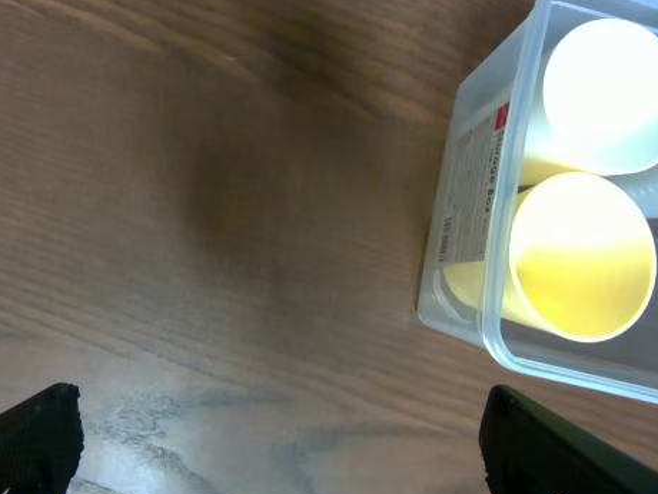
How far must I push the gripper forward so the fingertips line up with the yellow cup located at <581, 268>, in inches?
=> 5.5
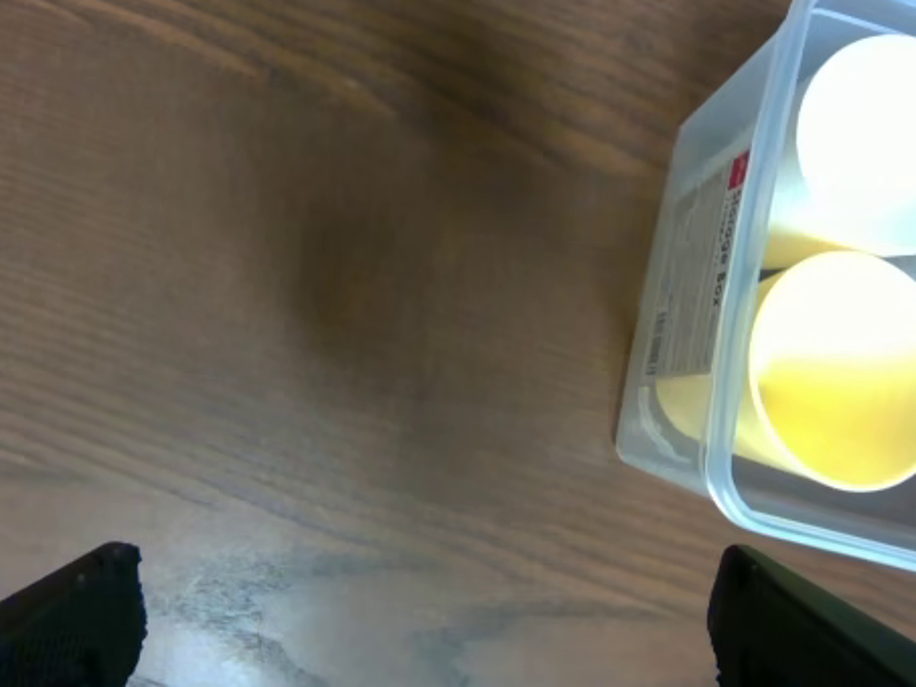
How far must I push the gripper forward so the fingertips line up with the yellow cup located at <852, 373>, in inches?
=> 5.6
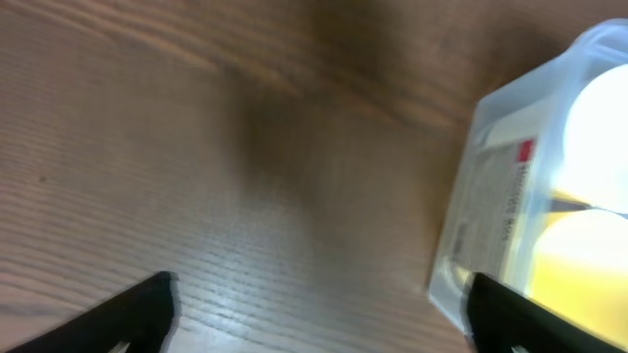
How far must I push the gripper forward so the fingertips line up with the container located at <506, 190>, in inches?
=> 3.1
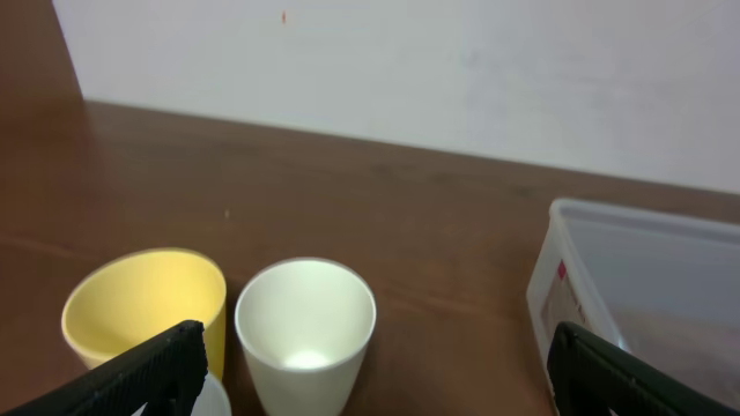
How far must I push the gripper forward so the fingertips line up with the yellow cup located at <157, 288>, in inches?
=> 4.7
